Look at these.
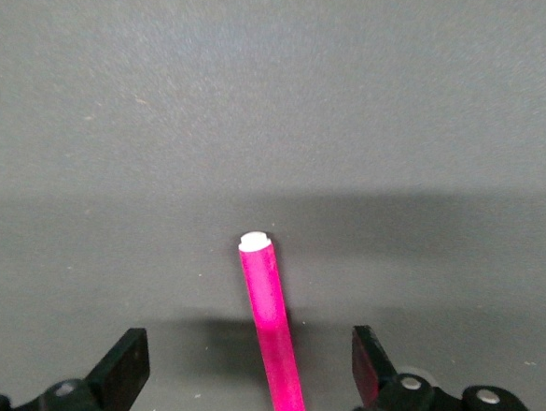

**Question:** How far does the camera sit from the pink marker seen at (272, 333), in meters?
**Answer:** approx. 0.166 m

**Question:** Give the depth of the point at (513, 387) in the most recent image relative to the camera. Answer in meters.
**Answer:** approx. 0.179 m

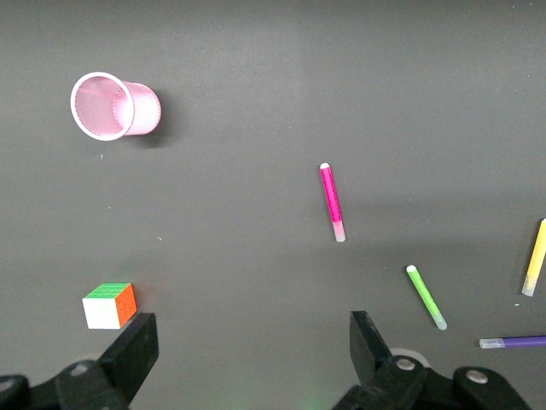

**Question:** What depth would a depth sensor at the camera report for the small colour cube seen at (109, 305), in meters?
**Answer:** approx. 0.570 m

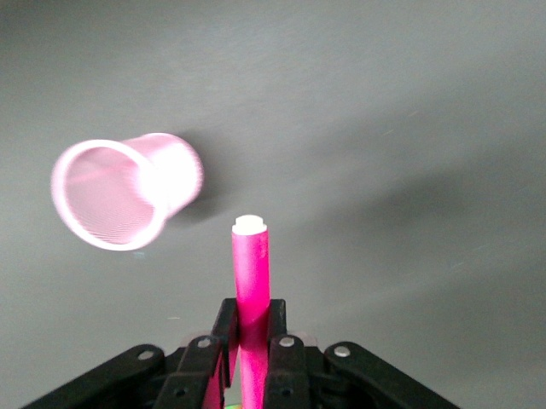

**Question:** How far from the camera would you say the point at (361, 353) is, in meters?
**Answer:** approx. 0.110 m

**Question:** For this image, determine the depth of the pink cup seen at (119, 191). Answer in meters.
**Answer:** approx. 0.318 m

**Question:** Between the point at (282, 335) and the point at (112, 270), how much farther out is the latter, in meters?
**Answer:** approx. 0.263 m

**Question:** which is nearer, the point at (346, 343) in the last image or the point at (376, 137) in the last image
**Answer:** the point at (346, 343) in the last image

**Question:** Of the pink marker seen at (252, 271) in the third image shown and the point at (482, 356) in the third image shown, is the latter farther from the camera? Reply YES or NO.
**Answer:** YES

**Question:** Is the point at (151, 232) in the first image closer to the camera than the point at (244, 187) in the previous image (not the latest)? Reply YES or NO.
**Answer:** YES

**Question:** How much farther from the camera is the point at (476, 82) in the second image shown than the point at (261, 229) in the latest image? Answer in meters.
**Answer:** 0.341 m

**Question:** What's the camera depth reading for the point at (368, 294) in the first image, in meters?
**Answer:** approx. 0.175 m

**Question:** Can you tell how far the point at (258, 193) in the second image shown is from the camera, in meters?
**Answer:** approx. 0.554 m

